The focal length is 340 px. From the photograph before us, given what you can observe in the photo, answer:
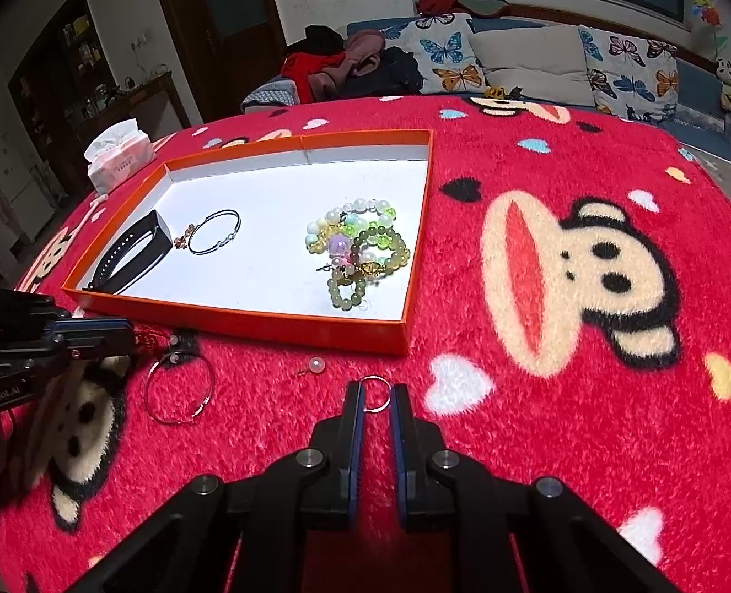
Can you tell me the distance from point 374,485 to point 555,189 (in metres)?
0.237

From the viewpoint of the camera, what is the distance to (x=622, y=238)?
179mm

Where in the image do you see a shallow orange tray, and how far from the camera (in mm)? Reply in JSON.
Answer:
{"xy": [286, 326], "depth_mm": 159}

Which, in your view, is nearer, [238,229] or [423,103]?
[238,229]

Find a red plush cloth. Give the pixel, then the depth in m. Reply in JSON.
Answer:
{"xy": [567, 417], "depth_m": 0.125}

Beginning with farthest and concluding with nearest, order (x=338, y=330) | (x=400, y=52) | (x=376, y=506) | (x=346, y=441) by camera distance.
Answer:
(x=400, y=52)
(x=338, y=330)
(x=376, y=506)
(x=346, y=441)

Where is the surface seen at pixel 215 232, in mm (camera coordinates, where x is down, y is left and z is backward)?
(-52, 123, -255)

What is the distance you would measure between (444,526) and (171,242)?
0.923ft

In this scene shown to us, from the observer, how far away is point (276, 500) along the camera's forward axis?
0.063 meters

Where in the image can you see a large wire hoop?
[181, 390]

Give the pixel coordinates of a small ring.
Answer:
(375, 393)

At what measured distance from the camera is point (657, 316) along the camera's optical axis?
0.455ft

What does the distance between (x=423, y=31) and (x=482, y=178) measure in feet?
5.150

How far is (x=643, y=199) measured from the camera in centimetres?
20.0

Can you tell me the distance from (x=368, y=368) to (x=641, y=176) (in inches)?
11.71

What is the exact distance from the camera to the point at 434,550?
0.101 metres

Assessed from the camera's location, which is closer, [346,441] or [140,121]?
[346,441]

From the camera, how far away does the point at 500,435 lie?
12.9 cm

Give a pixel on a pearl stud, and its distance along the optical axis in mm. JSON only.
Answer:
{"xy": [316, 365], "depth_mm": 166}

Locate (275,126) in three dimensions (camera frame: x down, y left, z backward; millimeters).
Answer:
(-227, 121, -401)

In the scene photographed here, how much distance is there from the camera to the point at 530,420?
130 millimetres

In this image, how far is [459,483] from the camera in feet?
0.228
